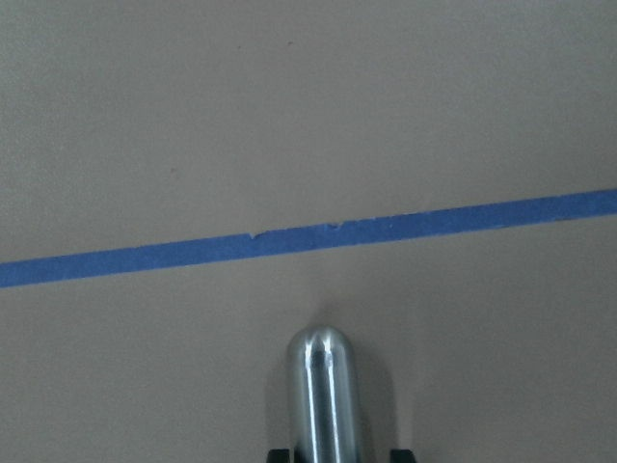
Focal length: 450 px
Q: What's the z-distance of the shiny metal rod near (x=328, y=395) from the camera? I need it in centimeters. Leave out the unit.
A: 15.6
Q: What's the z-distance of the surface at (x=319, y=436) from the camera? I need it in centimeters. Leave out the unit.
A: 15.2
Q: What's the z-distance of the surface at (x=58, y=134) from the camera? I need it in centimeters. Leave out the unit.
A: 18.1
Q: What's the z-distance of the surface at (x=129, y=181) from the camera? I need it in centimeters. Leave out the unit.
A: 17.8
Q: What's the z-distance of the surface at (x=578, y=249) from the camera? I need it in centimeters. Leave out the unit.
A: 16.8
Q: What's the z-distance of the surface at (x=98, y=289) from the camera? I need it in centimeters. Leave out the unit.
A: 17.3
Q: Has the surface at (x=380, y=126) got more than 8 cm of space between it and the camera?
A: yes
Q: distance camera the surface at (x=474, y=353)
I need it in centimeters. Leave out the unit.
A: 16.5
